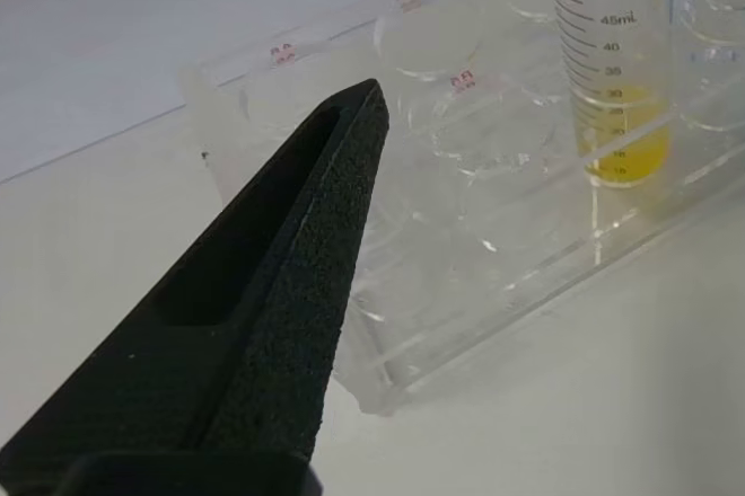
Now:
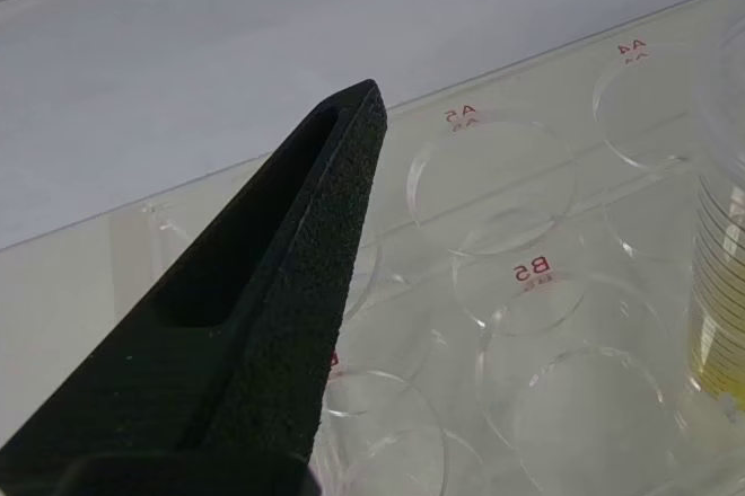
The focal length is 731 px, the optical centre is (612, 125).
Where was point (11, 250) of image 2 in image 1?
[54, 163]
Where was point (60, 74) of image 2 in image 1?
[67, 32]
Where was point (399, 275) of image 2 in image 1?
hidden
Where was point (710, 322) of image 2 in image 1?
[578, 97]
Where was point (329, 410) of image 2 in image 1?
hidden
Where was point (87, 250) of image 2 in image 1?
[116, 157]
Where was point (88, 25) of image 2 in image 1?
out of view
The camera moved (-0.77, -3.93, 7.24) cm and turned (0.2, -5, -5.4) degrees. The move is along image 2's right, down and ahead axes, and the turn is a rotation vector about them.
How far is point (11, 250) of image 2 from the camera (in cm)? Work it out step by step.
In image 1: (54, 163)
Lens distortion: too large to triangulate
Depth by eye ≈ 20.8 cm
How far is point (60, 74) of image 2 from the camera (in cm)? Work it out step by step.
In image 1: (67, 32)
Lens distortion: too large to triangulate
Depth by eye ≈ 24.2 cm
